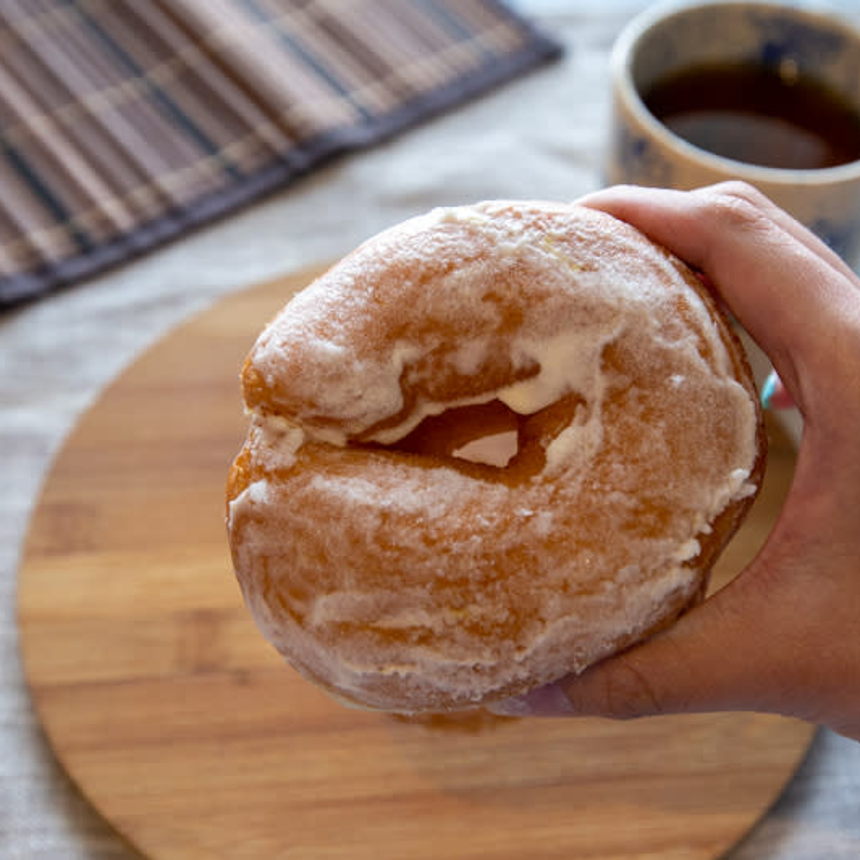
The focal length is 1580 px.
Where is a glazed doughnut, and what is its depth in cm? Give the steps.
Pixel: (489, 455)
Edges: (256, 619), (712, 299)
Size in the image = sqrt((712 - 256)^2 + (619 - 299)^2) = 557 px
True size: about 10.8 cm
Depth = focal length * true size / size in the image = 1580 * 10.8 / 557 = 30.6 cm
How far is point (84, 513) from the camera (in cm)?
39.8
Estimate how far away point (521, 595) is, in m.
0.297
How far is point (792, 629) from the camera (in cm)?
30.3
